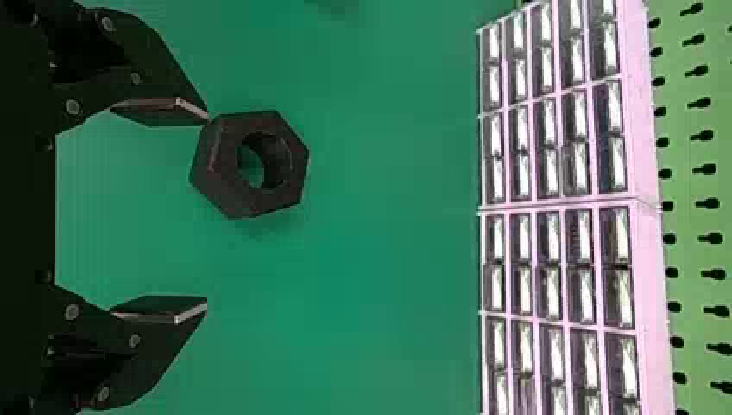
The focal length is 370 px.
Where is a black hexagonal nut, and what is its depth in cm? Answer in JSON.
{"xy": [259, 132], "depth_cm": 31.1}
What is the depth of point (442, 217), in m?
0.561
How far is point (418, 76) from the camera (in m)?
0.547
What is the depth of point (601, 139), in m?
0.500
